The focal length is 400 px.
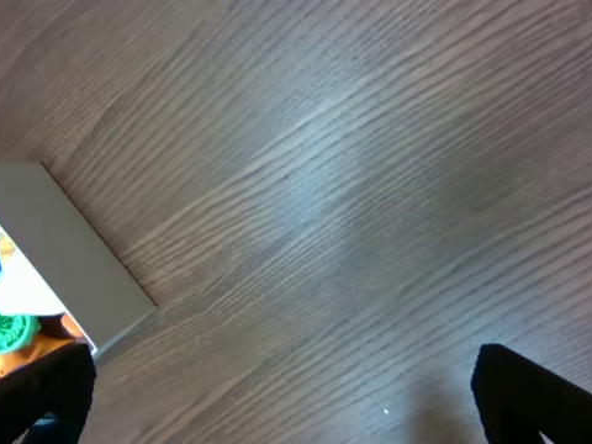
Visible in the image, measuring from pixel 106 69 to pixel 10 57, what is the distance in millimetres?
109

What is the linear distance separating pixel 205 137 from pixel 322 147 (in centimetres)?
10.5

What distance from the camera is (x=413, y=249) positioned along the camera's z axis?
337mm

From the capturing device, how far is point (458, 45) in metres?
0.305

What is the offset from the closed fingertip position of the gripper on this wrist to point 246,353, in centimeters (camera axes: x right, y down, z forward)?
(-4.4, 9.2, 28.9)

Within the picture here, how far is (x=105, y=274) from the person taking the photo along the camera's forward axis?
0.378 meters

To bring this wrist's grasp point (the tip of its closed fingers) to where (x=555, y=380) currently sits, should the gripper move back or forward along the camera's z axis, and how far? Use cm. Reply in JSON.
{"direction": "back", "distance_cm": 2.2}

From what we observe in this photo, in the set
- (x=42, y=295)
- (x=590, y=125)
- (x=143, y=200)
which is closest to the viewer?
(x=590, y=125)

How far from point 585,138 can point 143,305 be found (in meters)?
0.398

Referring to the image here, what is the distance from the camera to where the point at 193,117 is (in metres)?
0.353

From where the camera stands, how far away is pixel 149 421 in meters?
0.419

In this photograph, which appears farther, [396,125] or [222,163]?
[222,163]

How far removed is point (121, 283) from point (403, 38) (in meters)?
0.333

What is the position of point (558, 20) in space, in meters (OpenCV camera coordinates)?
(0.187, -0.144, 0.291)

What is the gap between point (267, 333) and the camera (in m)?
0.376

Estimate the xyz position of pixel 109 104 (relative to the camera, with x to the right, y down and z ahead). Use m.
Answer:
(-0.175, -0.111, 0.365)

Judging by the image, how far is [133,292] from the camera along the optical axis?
1.271 ft

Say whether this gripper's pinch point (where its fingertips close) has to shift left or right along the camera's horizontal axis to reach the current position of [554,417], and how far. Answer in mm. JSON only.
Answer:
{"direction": "right", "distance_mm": 48}

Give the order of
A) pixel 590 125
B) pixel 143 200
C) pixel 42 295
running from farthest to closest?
pixel 143 200
pixel 42 295
pixel 590 125

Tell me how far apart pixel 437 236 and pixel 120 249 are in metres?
0.296

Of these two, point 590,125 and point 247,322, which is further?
point 247,322

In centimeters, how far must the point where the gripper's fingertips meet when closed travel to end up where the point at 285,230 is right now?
26.1

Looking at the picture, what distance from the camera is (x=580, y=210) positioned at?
1.015ft

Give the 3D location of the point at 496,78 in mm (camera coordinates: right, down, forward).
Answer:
(150, -108, 304)

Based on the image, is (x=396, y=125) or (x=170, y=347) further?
(x=170, y=347)

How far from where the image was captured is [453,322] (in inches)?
13.44

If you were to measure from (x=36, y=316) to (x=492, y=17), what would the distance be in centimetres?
46.6
